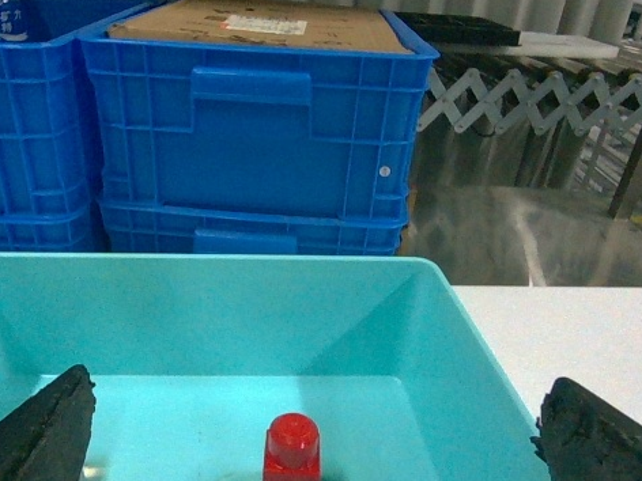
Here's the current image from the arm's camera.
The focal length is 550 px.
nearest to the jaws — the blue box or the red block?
The red block.
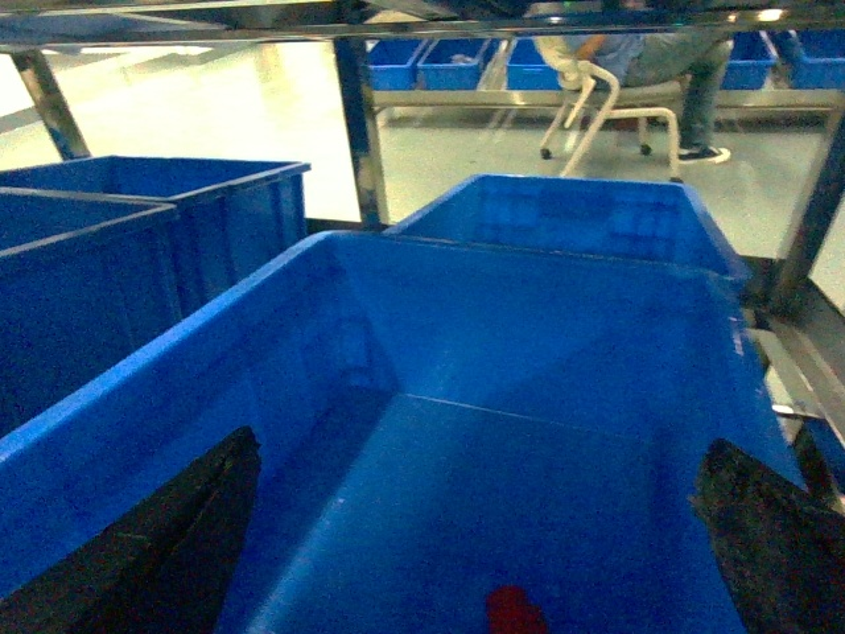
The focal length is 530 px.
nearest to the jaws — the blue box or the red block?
The red block.
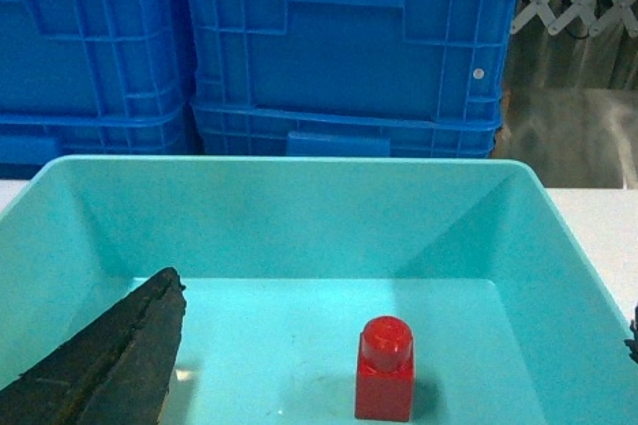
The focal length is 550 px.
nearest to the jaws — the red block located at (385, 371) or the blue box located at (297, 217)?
The red block.
